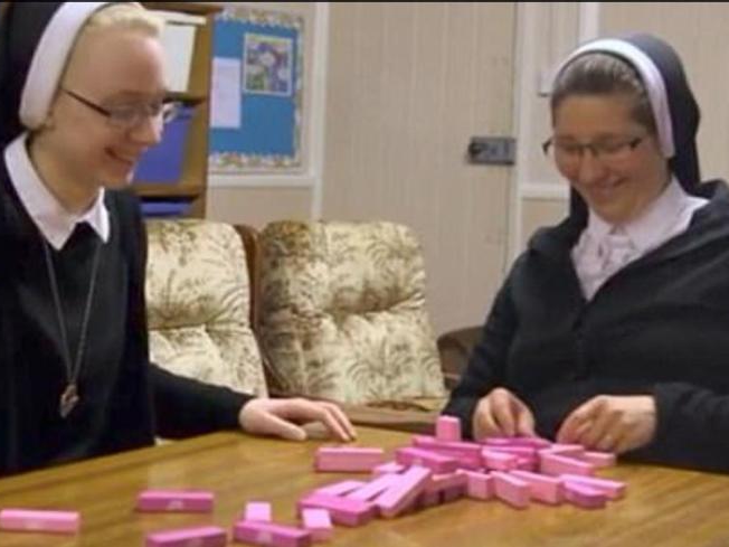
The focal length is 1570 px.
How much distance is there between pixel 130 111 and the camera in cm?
201

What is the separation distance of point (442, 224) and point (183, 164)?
1.31 metres

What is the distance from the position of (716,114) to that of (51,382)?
355cm

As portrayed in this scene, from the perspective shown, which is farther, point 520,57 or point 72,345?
point 520,57

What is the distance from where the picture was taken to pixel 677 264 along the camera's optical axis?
2.37 m

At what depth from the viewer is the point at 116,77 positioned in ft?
6.61

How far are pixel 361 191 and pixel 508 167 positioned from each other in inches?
25.3

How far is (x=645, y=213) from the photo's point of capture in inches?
94.7

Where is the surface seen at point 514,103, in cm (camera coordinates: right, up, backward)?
(53, 60, -555)

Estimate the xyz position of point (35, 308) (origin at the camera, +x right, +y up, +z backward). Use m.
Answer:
(-0.43, -0.05, -2.04)

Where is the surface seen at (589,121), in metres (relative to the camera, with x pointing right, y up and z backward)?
(0.33, 0.22, -2.32)

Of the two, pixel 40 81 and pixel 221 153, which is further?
pixel 221 153

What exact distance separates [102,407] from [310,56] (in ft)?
12.6

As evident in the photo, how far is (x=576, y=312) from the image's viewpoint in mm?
2395

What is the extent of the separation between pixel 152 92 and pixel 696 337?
2.89 feet

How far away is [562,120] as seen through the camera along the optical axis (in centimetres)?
235

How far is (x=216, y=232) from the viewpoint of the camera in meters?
3.64

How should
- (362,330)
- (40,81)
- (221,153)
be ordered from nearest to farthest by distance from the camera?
(40,81), (362,330), (221,153)

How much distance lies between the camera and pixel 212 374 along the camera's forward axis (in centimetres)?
351

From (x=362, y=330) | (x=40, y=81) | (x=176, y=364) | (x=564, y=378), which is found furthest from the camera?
(x=362, y=330)

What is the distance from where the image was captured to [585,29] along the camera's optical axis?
212 inches

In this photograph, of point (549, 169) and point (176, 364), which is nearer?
point (176, 364)

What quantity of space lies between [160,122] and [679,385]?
0.83 metres
